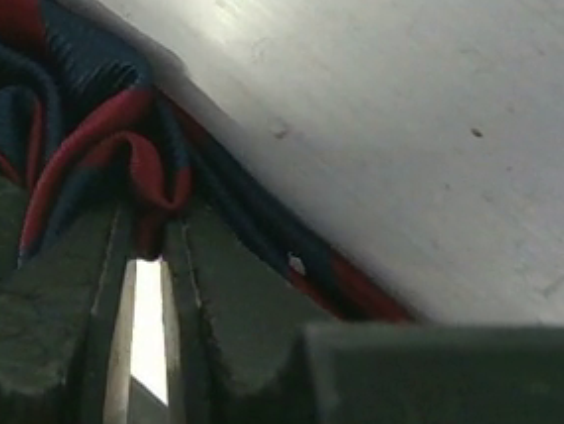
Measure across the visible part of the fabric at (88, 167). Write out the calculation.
Physical size ≈ 2.9 cm
Opposite edges: (20, 240), (161, 92)
Apparent size = √((161 - 20)² + (240 - 92)²) = 204 px
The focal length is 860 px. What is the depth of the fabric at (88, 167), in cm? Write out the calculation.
Distance = focal length × physical size / apparent size = 860 × 2.9 / 204 = 12.2 cm
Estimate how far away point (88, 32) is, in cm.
12.8
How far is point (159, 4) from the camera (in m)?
0.116
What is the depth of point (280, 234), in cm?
13.3
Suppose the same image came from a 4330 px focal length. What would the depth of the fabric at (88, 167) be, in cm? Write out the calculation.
Distance = focal length × physical size / apparent size = 4330 × 2.9 / 204 = 61.6 cm
